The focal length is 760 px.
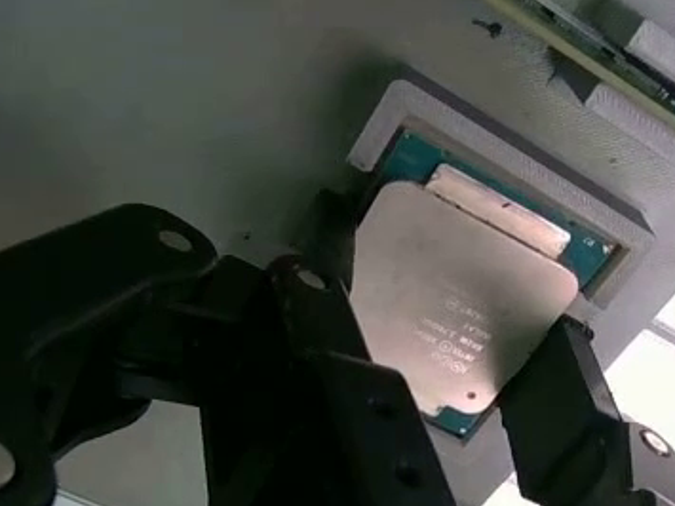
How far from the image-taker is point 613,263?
140mm

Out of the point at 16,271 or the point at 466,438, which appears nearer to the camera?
the point at 16,271

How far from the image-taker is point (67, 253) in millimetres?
98

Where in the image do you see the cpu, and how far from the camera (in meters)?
[457,299], 0.145 meters

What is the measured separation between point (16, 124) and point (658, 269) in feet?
0.429

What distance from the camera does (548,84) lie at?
139 mm

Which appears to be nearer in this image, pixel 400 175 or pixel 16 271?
pixel 16 271

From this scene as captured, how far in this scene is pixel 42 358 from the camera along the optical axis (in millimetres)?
83

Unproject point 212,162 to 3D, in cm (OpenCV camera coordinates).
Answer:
(-2.4, -1.7, 15.2)

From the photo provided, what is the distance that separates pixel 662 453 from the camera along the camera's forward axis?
11.6cm

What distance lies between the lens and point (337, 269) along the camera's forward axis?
12.4cm

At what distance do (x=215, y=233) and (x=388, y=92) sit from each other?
49 mm

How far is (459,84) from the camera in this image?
140 mm

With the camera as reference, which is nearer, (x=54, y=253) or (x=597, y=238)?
(x=54, y=253)

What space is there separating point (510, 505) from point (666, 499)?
0.098m

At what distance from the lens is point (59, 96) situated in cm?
14.9

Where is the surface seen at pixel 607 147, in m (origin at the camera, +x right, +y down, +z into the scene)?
(0.051, -0.020, 0.141)
